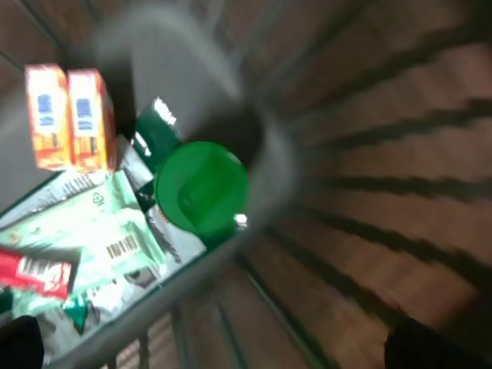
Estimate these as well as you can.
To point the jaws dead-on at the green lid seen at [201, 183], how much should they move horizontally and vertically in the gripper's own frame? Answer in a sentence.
It's 0.8 cm left and 4.1 cm down.
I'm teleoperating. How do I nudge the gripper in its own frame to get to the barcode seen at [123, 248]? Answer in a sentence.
Move the gripper 7.8 cm left, 11.0 cm down and 21.1 cm forward.
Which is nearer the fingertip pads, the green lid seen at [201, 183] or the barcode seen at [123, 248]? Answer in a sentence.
That would be the green lid.
